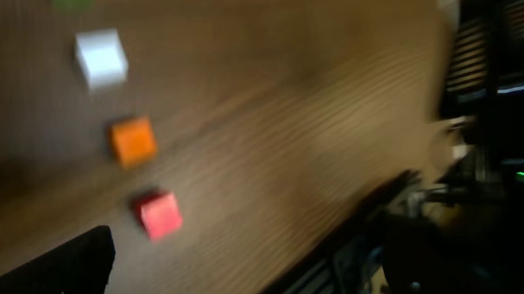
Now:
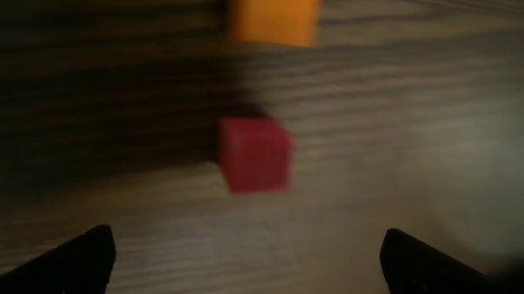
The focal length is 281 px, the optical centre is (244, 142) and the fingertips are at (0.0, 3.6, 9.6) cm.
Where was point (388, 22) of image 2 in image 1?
[197, 112]
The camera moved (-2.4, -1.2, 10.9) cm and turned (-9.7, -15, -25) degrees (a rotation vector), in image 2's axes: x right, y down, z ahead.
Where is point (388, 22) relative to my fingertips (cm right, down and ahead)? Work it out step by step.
Same point in image 1: (197, 112)
Lens distortion: small
Without the rotation = (197, 112) rotated by (9.7, 15, 25) degrees = (297, 62)
Shift in x = 297 − 388 = -91 px
Pixels from centre = 297 − 244 = 53 px
Depth = (focal length × move right − pixels from centre × move ahead) ÷ shift = (281 × (-2.4) − 53 × 10.9) ÷ (-91) = (-674.4 − 577.7) ÷ (-91) = -1252.1 ÷ (-91) = 13.8 cm
Right of the camera = (x − centre x) × depth ÷ focal length = (388 − 244) × 13.8 ÷ 281 = 7.1 cm
Down from the camera = (y − centre y) × depth ÷ focal length = (22 − 142) × 13.8 ÷ 281 = -5.9 cm
From the fingertips = (right, down, depth) − fingertips = (7.1, -5.9, 13.8) − (0.0, 3.6, 9.6) = (7.1, -9.5, 4.2) cm
Between the fingers? no
